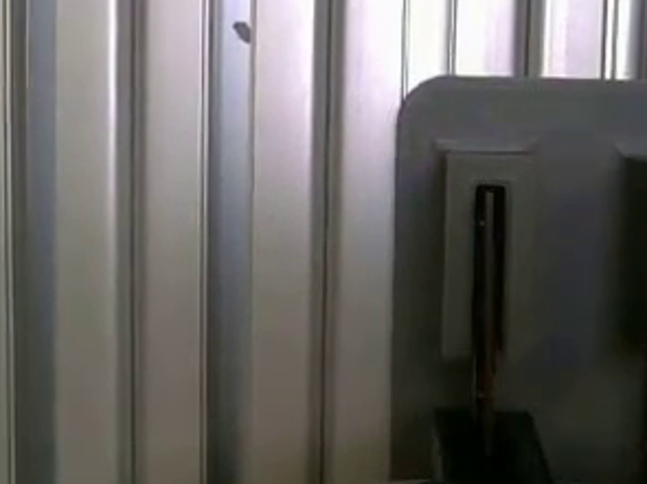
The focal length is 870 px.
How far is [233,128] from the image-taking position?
0.17 m

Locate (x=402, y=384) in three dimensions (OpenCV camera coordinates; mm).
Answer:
(16, 28, 172)

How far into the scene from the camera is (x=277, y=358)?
17.9 cm

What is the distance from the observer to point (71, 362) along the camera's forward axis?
18.3cm

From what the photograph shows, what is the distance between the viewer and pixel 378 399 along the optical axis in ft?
0.58

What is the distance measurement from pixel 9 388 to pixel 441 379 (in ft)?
0.29

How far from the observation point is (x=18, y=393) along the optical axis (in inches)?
7.31

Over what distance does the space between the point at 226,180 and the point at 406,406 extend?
2.26 inches

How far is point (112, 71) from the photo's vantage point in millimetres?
175

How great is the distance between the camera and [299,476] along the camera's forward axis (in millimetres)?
182

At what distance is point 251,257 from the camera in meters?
0.18

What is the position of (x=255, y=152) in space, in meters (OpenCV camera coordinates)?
(-0.013, -0.018, 0.175)

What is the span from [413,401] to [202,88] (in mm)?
75

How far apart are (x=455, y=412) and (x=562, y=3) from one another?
83 millimetres

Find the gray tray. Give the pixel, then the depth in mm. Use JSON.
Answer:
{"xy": [595, 128], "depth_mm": 159}
